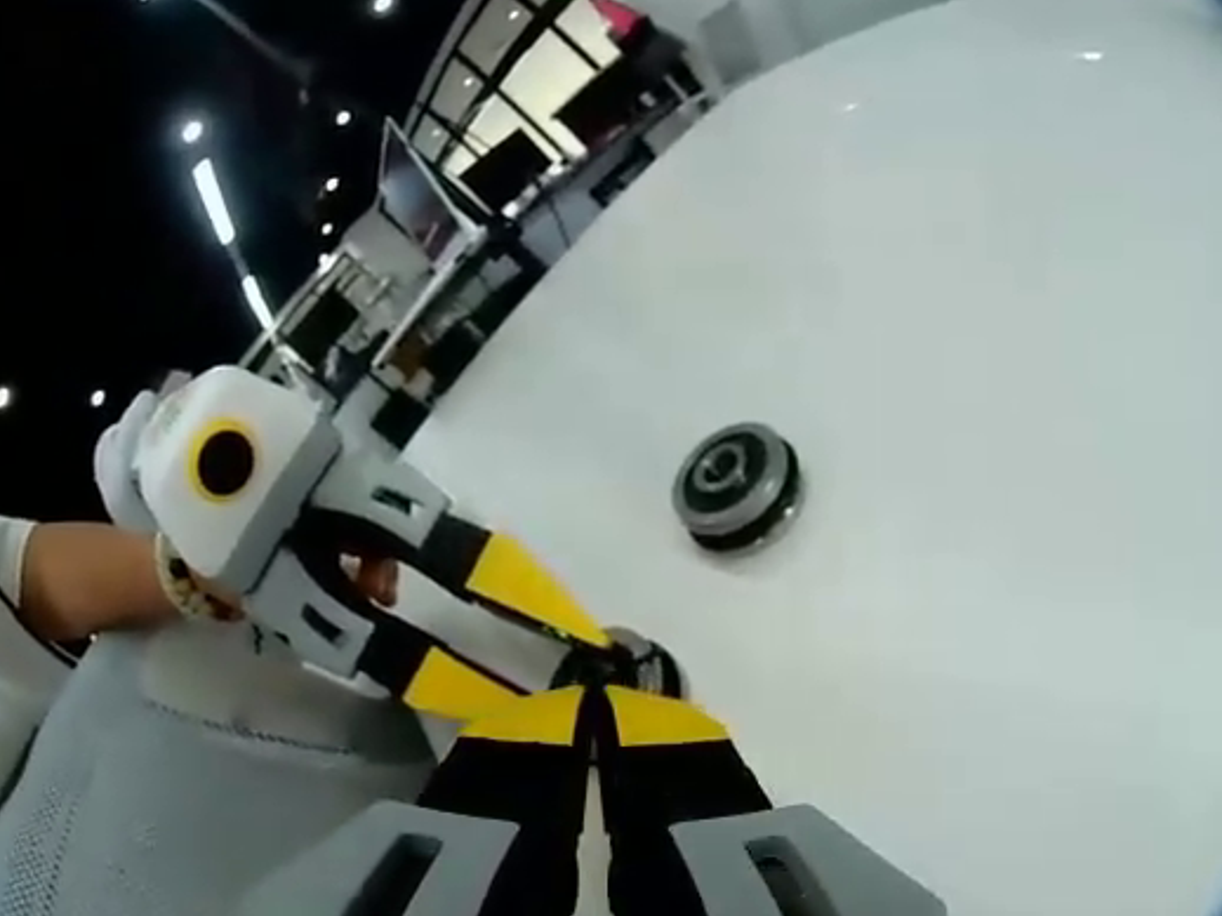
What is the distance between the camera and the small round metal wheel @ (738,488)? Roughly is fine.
Maybe 15cm.
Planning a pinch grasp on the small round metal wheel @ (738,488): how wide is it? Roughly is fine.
4cm
